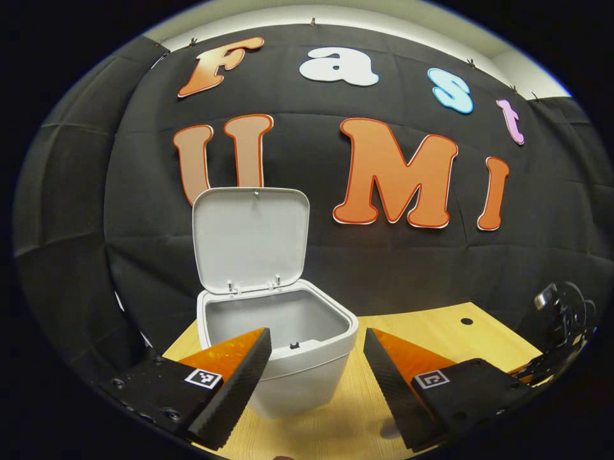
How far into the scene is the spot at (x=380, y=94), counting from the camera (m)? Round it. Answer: 0.44 m.
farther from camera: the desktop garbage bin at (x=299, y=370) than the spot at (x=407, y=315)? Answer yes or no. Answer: No.
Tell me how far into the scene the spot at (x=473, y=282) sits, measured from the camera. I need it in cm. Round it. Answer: 63 cm.
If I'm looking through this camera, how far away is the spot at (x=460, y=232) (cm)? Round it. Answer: 56 cm.
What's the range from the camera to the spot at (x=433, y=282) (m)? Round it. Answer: 0.62 m.
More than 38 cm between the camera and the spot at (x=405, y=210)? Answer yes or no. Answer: Yes.
